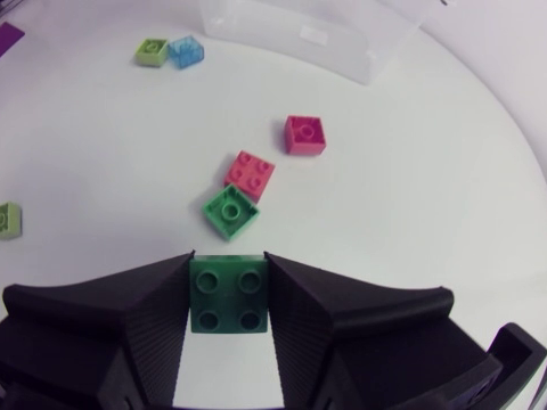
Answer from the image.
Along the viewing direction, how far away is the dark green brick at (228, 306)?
The dark green brick at (228, 306) sits about 96mm away.

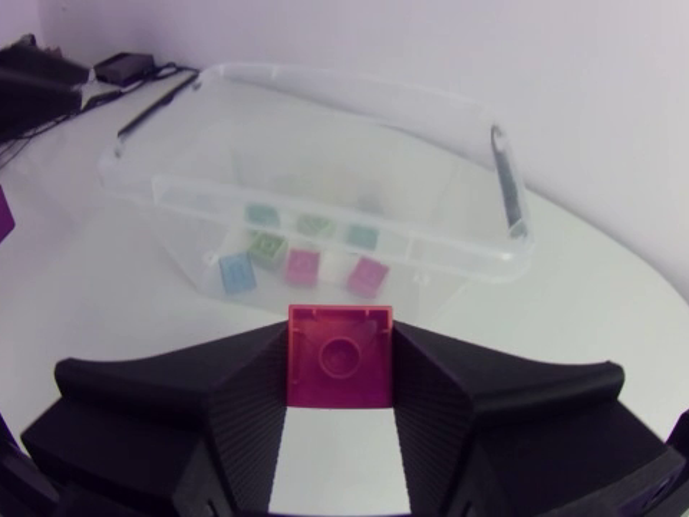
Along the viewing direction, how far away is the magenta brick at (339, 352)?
The magenta brick at (339, 352) sits about 96mm away.

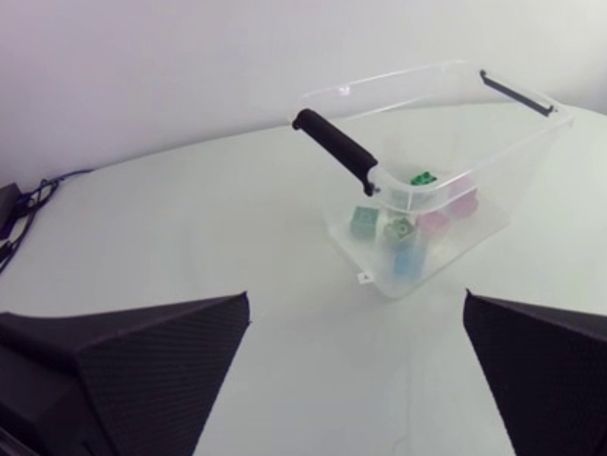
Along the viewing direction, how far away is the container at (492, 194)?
The container at (492, 194) sits about 316mm away.

